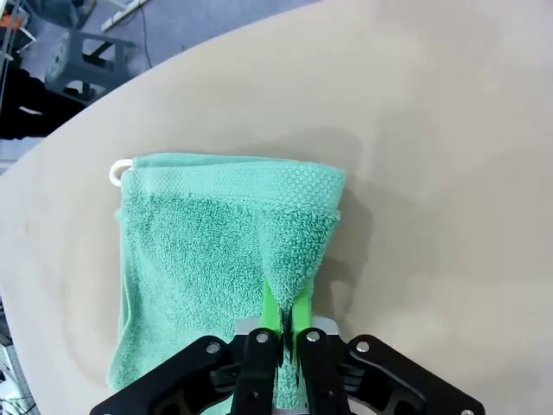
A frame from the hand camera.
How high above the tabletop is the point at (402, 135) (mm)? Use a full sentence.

Measured up from the tabletop, the point at (402, 135) is at 0 mm.

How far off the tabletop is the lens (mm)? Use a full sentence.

The lens's height over the tabletop is 166 mm.

